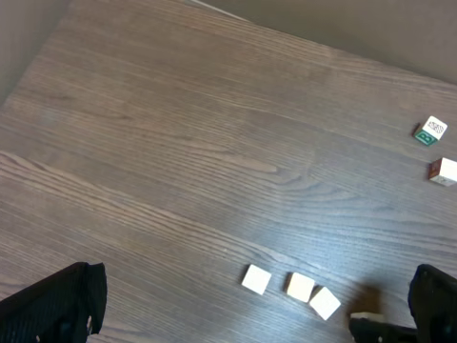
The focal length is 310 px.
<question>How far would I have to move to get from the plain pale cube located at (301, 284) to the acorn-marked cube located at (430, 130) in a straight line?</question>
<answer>31.0cm</answer>
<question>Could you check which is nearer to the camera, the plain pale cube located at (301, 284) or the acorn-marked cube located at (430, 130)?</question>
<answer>the plain pale cube</answer>
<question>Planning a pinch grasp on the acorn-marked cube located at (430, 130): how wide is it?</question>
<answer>3.4cm</answer>
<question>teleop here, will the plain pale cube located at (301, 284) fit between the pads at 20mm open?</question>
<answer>no</answer>
